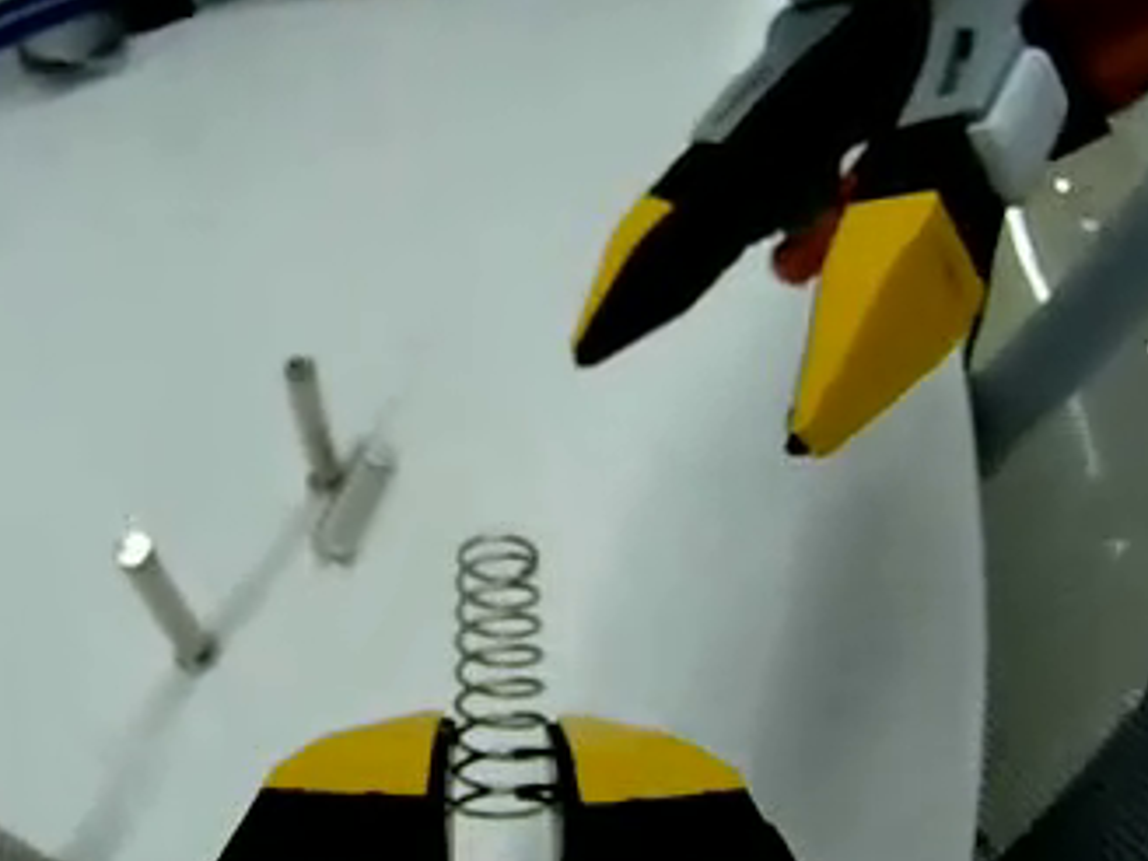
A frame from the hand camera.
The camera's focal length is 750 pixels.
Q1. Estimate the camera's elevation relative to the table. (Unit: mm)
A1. 211mm

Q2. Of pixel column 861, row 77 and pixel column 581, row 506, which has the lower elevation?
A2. pixel column 581, row 506

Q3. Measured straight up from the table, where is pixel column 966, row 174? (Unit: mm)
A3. 165mm

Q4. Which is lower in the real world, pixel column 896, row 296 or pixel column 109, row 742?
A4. pixel column 109, row 742

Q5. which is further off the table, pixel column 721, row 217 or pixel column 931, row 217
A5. pixel column 931, row 217

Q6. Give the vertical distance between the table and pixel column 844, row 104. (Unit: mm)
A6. 153mm

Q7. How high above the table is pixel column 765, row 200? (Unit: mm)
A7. 126mm

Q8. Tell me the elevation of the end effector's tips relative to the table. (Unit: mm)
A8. 93mm

